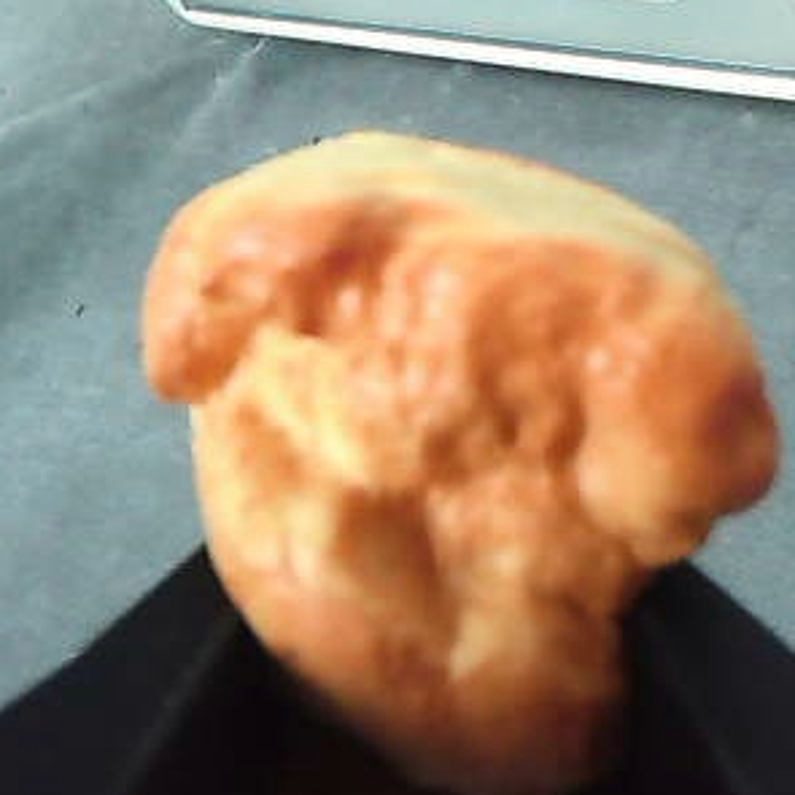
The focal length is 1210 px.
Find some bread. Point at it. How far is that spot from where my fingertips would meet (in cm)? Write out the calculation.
Where the fingertips would meet: at (438, 520), depth ≈ 12.3 cm
Bread: at (448, 451), depth ≈ 8.3 cm
Forward = object depth − fingertip depth = 8.3 − 12.3 = -4.0 cm
Right of the fingertips ≈ 0.0 cm
Down from the fingertips ≈ -1.4 cm
Straight-line distance = √(forward² + right² + down²) = √((-4.0)² + 0.0² + (-1.4)²) = 4.2 cm
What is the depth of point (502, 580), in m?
0.083
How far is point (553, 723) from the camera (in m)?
0.084
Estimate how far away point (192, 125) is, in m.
0.550
